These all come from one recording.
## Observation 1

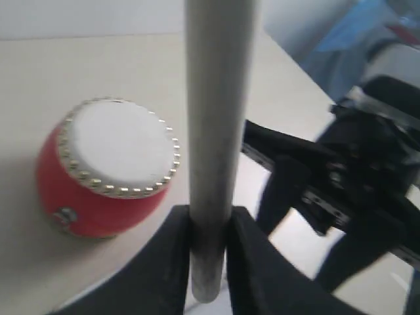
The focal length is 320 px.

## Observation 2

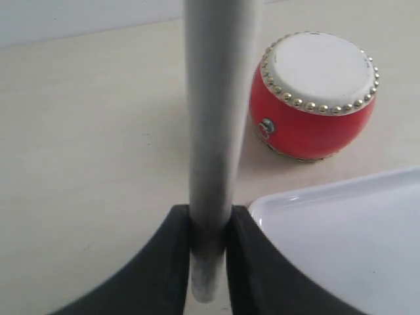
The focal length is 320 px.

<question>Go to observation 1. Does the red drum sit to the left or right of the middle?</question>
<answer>Left</answer>
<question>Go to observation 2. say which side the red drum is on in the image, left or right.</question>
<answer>Right</answer>
